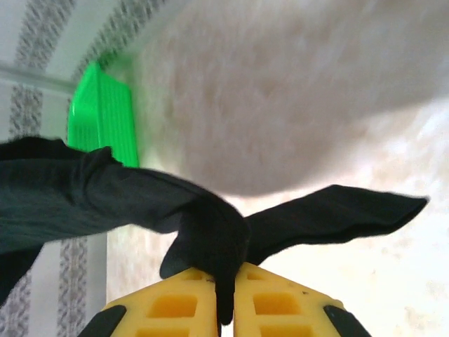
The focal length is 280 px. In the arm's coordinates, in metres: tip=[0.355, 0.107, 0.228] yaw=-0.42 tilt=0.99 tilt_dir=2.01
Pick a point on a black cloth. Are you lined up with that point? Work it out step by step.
Black cloth: pixel (211, 232)
Where the gripper would land if lowered vertically: (416, 231)
Offset right in the image ≈ 0.003 m
Offset up in the image ≈ 0.016 m
Image right, in the arm's axes = (cos(yaw), sin(yaw)) = (cos(-0.42), sin(-0.42)) = (0.913, -0.408)
Image up, in the arm's axes = (-sin(yaw), cos(yaw)) = (0.408, 0.913)
Move = offset right × image right + offset up × image up = 0.003 × (0.913, -0.408) + 0.016 × (0.408, 0.913) = (0.009, 0.013) m
Goal = tip + move = (0.355, 0.107) + (0.009, 0.013) = (0.364, 0.120) m
Length of the move = √(0.009² + 0.013²) = 0.016 m
Lined up (within 0.02 m)? 0.016 < 0.02, so yes
